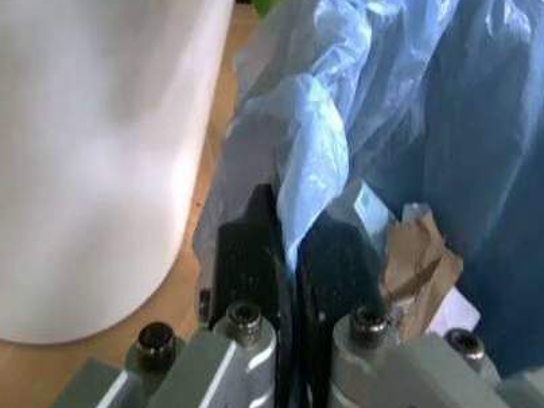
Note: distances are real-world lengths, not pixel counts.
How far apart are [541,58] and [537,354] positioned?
0.140 meters

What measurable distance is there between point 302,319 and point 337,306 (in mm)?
11

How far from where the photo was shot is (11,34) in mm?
250

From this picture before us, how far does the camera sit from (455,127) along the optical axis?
0.228 m

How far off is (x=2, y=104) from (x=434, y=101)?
0.264 m

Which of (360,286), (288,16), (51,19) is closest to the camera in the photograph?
(360,286)

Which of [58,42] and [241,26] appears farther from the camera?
[241,26]

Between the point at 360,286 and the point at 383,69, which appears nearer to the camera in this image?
the point at 360,286

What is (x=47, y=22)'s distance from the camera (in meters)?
0.252

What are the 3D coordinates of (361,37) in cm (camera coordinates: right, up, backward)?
(2.7, 3.8, -13.4)

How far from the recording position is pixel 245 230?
0.361 ft

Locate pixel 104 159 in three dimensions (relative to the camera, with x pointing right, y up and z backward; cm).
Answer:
(-13.2, 2.6, -33.9)

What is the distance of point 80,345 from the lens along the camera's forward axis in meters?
0.492

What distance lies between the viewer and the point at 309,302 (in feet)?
0.321

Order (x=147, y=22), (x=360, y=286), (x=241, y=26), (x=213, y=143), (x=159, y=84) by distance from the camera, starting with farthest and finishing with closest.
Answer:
(x=241, y=26)
(x=213, y=143)
(x=159, y=84)
(x=147, y=22)
(x=360, y=286)

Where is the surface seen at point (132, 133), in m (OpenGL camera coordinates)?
(-0.110, 0.042, -0.341)

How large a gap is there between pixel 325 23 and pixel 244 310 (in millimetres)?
74

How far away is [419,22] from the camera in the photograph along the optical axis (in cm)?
15.5

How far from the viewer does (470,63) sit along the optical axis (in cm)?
19.9

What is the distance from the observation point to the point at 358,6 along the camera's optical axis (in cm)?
13.8

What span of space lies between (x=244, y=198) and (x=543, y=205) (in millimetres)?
184

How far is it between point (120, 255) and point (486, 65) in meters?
0.354

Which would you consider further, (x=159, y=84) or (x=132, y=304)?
(x=132, y=304)
